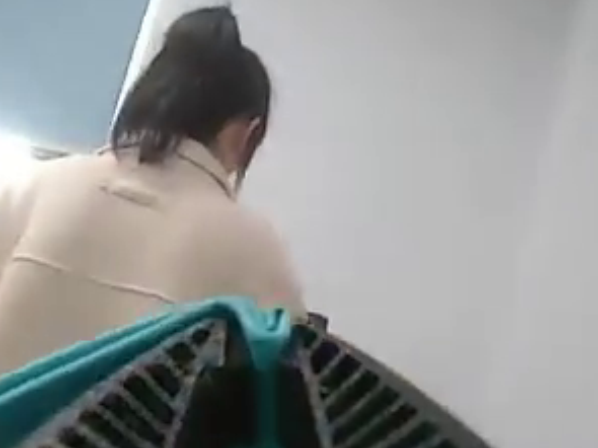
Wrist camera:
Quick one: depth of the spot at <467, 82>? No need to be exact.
248cm

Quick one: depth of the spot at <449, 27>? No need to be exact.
252cm

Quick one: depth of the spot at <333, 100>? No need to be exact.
253cm

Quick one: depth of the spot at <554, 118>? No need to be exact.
233cm

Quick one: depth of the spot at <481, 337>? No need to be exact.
233cm

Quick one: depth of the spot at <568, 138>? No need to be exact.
217cm

